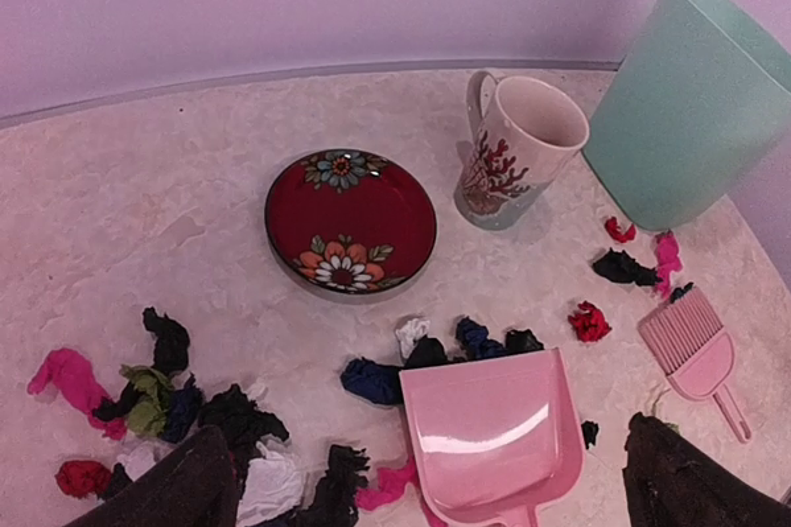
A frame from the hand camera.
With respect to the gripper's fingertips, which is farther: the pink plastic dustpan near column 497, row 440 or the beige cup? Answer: The beige cup.
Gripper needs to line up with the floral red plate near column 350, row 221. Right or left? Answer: Left.
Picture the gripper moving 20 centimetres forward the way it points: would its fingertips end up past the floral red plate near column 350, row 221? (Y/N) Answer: N.
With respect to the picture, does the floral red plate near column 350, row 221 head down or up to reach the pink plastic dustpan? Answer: Down.
